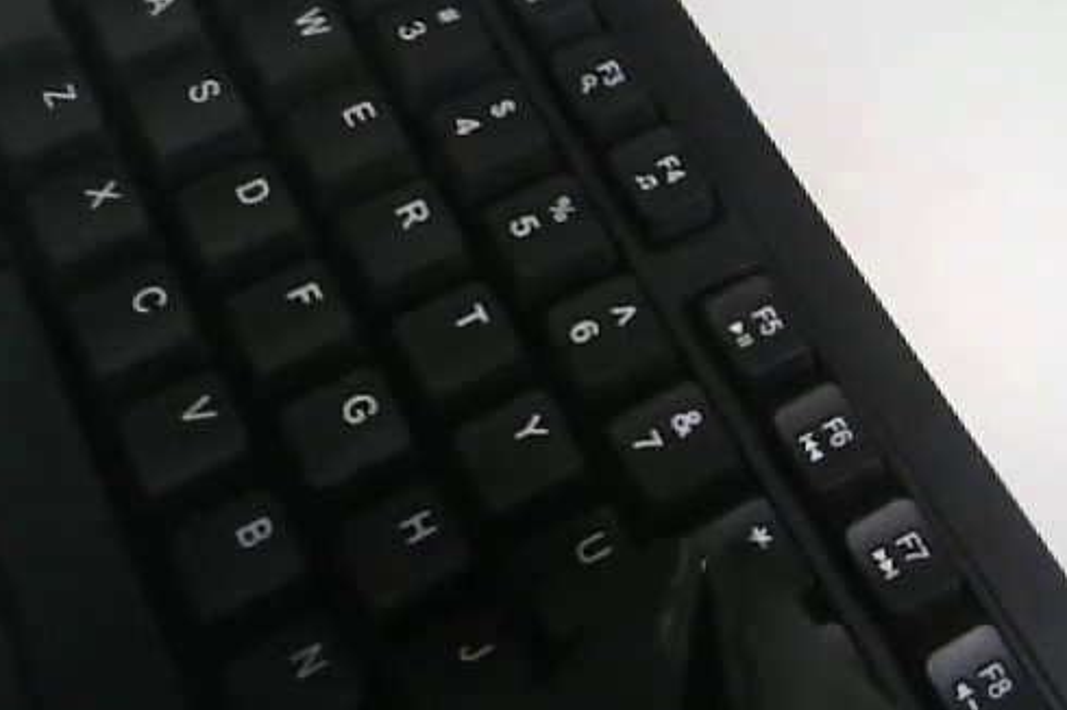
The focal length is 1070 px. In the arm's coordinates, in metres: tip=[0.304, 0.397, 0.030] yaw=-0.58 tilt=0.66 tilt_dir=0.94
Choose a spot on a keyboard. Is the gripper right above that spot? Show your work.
Keyboard: at (438, 295)
Spot straight below the gripper: (689, 679)
Offset right in the image ≈ -0.037 m
Offset up in the image ≈ 0.053 m
Image right, in the arm's axes = (cos(yaw), sin(yaw)) = (cos(-0.58), sin(-0.58)) = (0.836, -0.548)
Image up, in the arm's axes = (-sin(yaw), cos(yaw)) = (0.548, 0.836)
Move = offset right × image right + offset up × image up = -0.037 × (0.836, -0.548) + 0.053 × (0.548, 0.836) = (-0.002, 0.065) m
Target = tip + move = (0.304, 0.397) + (-0.002, 0.065) = (0.302, 0.462) m
Distance to move = √((-0.002)² + 0.065²) = 0.065 m
Lined up (within 0.02 m)? 0.065 ≥ 0.02, so no
